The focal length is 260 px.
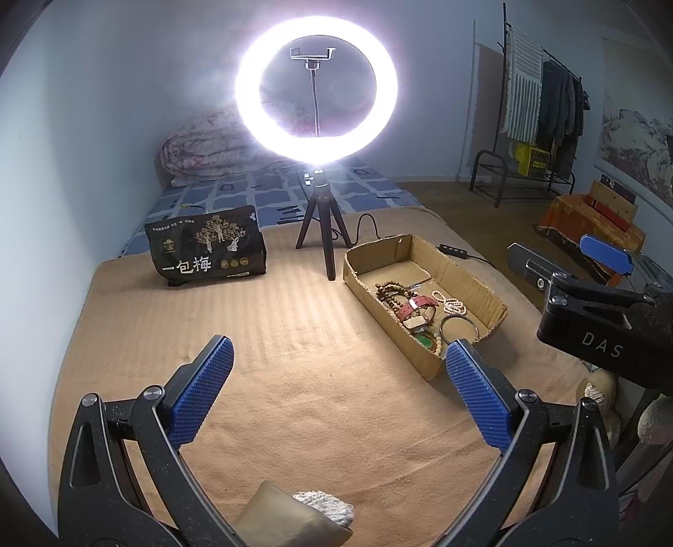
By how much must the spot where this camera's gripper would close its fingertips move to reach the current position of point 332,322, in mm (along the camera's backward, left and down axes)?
(-277, 7, 57)

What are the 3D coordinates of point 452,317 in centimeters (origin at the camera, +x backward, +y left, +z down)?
(-40.2, -19.5, 8.9)

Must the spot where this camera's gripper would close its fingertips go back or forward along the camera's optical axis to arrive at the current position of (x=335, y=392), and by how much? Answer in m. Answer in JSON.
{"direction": "forward", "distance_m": 0.179}

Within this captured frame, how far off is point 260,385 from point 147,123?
45.62 inches

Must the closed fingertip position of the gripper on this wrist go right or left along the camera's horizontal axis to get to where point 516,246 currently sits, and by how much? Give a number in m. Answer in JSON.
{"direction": "right", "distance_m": 0.107}

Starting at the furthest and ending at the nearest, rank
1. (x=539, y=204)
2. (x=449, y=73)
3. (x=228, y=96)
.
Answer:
(x=539, y=204) > (x=449, y=73) > (x=228, y=96)

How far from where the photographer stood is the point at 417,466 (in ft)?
0.732

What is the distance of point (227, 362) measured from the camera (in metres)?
0.104

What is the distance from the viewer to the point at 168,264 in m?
0.437

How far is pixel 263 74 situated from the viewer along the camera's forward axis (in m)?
0.311

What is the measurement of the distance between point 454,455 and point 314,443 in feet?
0.567

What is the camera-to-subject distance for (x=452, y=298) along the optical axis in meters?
0.444

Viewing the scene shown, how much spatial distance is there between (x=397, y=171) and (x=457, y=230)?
78.3cm

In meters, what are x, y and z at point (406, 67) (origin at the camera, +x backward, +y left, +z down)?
(-1.387, -0.485, -1.389)

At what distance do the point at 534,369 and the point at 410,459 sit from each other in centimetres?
26.0

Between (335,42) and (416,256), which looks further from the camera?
(416,256)

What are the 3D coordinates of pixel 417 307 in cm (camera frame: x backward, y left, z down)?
(-34.0, -10.9, 5.8)

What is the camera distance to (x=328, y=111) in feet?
4.781

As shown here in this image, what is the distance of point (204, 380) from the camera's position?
3.29 inches

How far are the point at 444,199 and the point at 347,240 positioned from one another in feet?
4.636

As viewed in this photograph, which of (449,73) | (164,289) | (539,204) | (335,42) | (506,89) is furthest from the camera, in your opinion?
(539,204)

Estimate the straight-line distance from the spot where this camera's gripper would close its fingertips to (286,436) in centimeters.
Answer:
22.1

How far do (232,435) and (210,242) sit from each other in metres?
0.338

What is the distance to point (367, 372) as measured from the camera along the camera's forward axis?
334 mm

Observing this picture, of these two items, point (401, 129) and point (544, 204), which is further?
point (544, 204)

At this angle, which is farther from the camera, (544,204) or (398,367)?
(544,204)

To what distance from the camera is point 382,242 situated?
0.492m
